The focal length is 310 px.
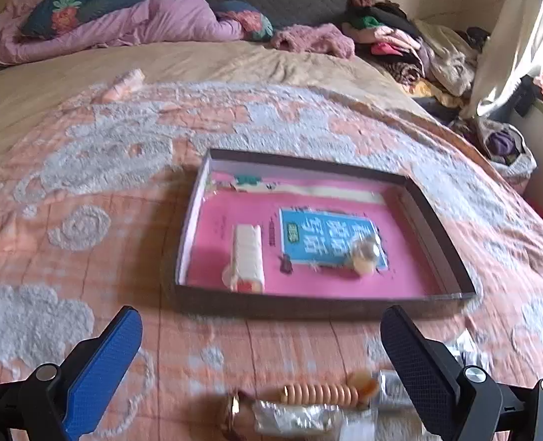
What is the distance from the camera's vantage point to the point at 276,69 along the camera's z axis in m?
0.944

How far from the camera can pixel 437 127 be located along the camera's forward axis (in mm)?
725

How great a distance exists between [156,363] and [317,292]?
0.532 feet

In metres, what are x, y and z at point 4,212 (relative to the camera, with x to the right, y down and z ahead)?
(-0.335, -0.013, 0.277)

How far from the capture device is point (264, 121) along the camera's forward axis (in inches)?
22.88

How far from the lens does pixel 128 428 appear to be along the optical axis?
166 millimetres

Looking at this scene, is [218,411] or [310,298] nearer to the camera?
[218,411]

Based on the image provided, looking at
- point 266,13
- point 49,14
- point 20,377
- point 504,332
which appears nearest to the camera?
point 20,377

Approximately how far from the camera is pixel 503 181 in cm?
58.3

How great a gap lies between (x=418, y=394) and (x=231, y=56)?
117.7cm

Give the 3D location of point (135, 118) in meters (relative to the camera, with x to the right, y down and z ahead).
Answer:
(-0.250, -0.191, 0.506)

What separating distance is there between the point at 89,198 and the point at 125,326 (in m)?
0.277

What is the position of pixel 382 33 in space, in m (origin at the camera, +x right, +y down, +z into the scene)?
(0.616, -1.023, 1.369)

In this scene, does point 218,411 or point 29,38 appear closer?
point 218,411

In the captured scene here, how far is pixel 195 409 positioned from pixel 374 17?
77.03 inches

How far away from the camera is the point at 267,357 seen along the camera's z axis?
23.1cm

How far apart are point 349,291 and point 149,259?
201 millimetres

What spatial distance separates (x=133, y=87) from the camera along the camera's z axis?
0.631m

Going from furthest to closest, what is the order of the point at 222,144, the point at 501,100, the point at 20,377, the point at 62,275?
the point at 501,100
the point at 222,144
the point at 62,275
the point at 20,377

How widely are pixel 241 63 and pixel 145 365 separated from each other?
0.981 metres

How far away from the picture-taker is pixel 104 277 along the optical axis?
0.257m

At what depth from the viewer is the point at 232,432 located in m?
0.170

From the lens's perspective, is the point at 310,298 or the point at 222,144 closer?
the point at 310,298
